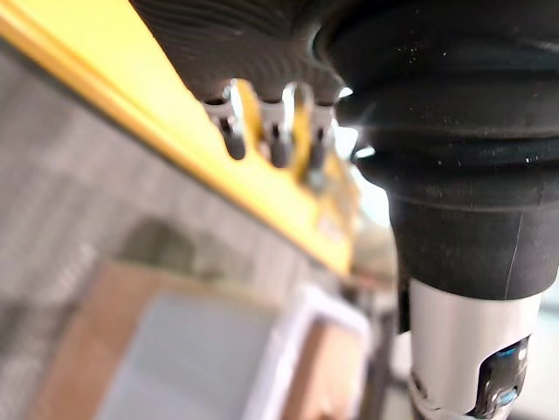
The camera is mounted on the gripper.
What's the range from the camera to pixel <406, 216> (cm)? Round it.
The depth is 7 centimetres.
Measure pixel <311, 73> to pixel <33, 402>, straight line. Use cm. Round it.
It's about 71 centimetres.
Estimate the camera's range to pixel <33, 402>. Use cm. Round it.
Depth: 46 centimetres.
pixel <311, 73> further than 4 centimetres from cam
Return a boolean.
True
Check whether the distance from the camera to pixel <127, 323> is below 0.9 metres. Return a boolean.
True
